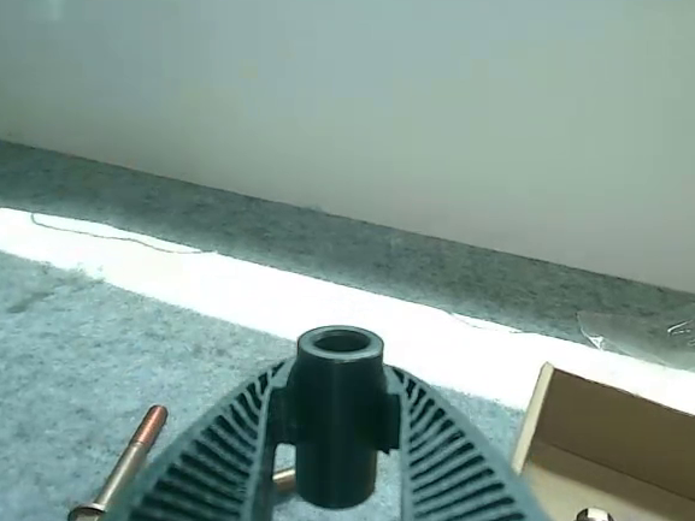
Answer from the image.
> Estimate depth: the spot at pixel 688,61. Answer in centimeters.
About 36.2 centimeters from the camera.
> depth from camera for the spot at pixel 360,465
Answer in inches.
Depth: 4.6 inches.
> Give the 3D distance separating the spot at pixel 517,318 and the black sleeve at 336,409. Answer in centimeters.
I'd say 29.6 centimeters.
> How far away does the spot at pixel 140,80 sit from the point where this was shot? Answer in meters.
It's about 0.511 meters away.
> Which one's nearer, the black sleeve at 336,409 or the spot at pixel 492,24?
The nearer one is the black sleeve at 336,409.
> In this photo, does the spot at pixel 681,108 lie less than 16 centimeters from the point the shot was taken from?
no
